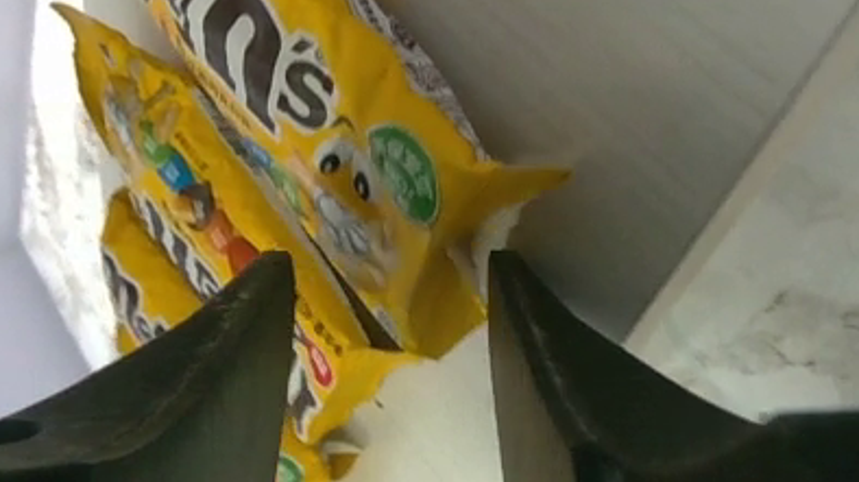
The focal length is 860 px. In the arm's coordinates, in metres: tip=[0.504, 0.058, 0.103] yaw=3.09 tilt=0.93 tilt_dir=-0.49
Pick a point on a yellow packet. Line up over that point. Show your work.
Yellow packet: pixel (354, 127)
Spot straight below the gripper: (389, 272)
Error right in the picture ~ 0.000 m
Error up in the picture ~ 0.029 m
Picture right, in the arm's axes = (cos(yaw), sin(yaw)) = (cos(3.09), sin(3.09)) = (-0.999, 0.052)
Picture up, in the arm's axes = (-sin(yaw), cos(yaw)) = (-0.052, -0.999)
Move = error right * picture right + error up * picture up = 0.000 * (-0.999, 0.052) + 0.029 * (-0.052, -0.999) = (-0.002, -0.029) m
Goal = tip + move = (0.504, 0.058) + (-0.002, -0.029) = (0.502, 0.029) m
Distance to move = sqrt((-0.002)**2 + (-0.029)**2) = 0.029 m
Lined up already (within 0.02 m)? 0.029 >= 0.02, so no
